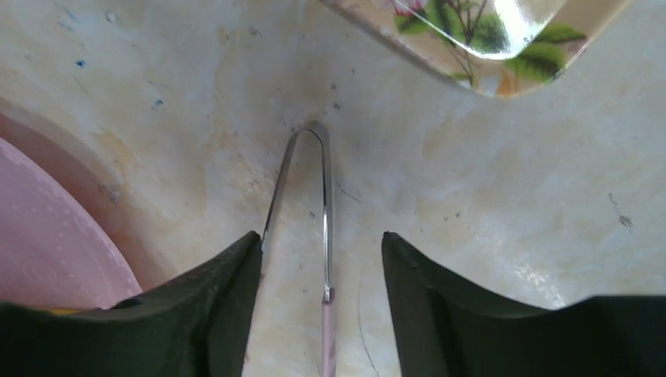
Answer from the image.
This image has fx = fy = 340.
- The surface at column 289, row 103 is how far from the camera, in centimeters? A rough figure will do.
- I'd say 14cm.
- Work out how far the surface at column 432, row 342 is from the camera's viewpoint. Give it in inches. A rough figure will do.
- Depth: 4in.
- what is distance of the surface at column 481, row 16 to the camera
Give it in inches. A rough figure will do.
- 5in.
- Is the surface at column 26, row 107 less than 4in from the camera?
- no
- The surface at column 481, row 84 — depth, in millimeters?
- Approximately 117mm.
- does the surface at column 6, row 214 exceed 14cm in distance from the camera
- yes
